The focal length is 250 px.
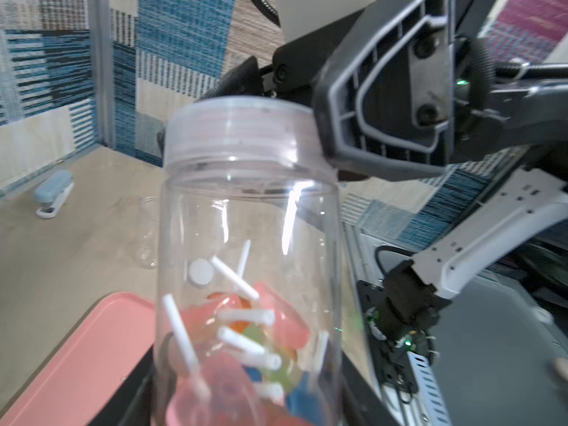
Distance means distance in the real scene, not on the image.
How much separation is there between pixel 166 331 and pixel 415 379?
513mm

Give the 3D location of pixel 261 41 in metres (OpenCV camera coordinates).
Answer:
(-0.053, -0.349, 0.527)

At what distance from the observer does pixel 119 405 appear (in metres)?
0.058

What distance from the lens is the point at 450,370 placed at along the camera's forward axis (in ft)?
1.668

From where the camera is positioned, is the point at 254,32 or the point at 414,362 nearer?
the point at 414,362

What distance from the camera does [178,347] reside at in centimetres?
6.2

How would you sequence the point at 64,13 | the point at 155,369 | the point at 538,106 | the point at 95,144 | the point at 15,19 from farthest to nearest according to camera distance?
1. the point at 95,144
2. the point at 64,13
3. the point at 15,19
4. the point at 538,106
5. the point at 155,369

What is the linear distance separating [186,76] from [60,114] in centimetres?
29.7

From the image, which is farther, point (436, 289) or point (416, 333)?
point (416, 333)

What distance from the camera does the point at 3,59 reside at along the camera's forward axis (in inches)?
13.63

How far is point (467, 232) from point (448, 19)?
0.395 m

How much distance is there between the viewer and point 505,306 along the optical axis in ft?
2.398

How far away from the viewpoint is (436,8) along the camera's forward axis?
0.079 meters

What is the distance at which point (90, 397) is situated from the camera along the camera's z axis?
264 millimetres

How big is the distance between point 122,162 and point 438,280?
2.327 feet

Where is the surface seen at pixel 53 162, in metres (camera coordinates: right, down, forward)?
(-0.542, -0.111, 0.507)

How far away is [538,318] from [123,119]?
47.21 inches

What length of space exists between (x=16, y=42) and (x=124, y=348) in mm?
517

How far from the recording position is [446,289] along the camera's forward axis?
410 mm

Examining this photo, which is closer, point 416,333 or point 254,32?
point 416,333

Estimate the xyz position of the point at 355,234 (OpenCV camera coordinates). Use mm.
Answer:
(192, 54, 739)

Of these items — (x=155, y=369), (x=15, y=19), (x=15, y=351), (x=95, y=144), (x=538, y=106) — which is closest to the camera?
(x=155, y=369)

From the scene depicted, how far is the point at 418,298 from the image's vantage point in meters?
0.427
